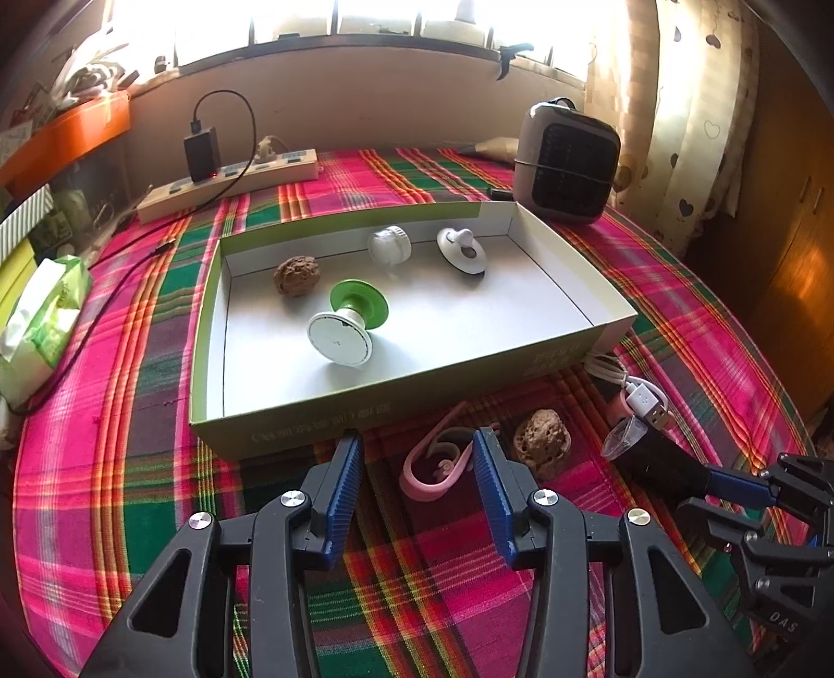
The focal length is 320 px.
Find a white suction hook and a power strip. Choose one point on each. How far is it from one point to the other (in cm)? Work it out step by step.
White suction hook: at (462, 250), depth ≈ 21.7 cm
Power strip: at (299, 166), depth ≈ 32.5 cm
Offset in the image plane ≈ 23.5 cm
Depth offset = 32.5 - 21.7 = 10.8 cm
Distance = √(offset in the image plane² + depth offset²) = √(23.5² + 10.8²) = 25.9 cm
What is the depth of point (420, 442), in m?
0.137
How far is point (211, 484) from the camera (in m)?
0.116
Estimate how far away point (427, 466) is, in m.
0.135
